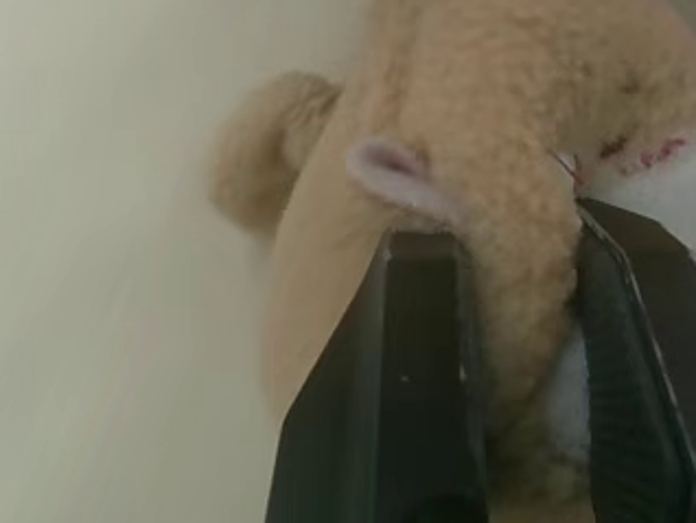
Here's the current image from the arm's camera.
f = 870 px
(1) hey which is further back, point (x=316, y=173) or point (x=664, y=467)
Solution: Point (x=316, y=173).
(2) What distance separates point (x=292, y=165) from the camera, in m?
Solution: 0.118m.
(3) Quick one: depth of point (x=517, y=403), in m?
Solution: 0.083m.
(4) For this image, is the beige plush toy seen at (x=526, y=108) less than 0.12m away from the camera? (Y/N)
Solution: Y.
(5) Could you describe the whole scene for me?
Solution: Two dark gripper jaws reach in from the bottom of the view and straddle part of a fuzzy tan plush item. The plush has a small pale pinkish loop on it and a rounded part sticking out to the left, with a white patch and reddish marks at the right. The background is a plain, pale surface, and the picture is somewhat blurry.
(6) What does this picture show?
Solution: It shows a close-up of a black gripper with its jaws around part of a tan plush toy against a pale surface.
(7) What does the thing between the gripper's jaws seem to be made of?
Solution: It seems to be made of soft, fuzzy plush fabric.
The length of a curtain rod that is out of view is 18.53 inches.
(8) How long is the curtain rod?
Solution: 18.53 inches
